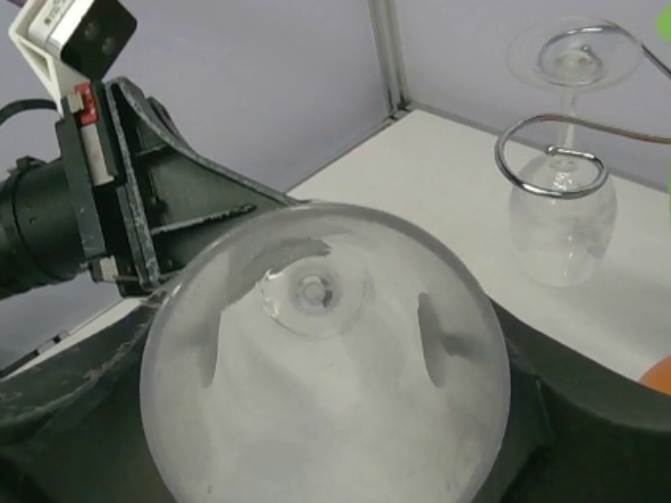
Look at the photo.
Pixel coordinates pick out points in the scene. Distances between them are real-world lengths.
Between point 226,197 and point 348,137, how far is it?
Close to 76.7 centimetres.
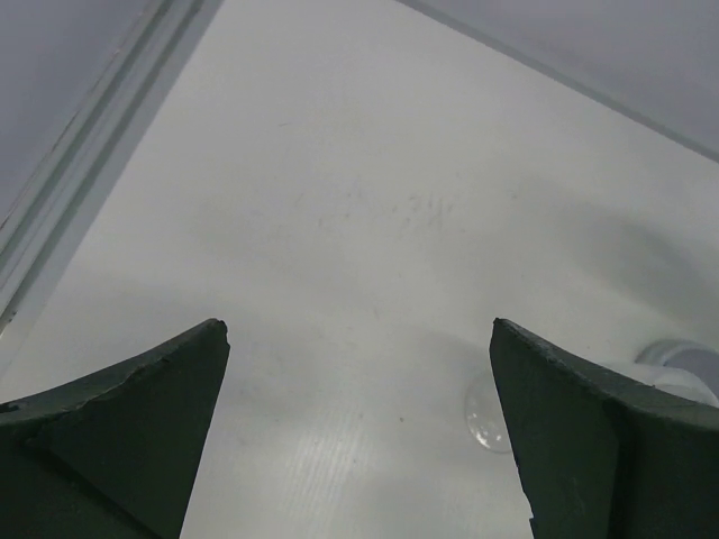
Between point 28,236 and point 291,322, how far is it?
Close to 22.2 centimetres.
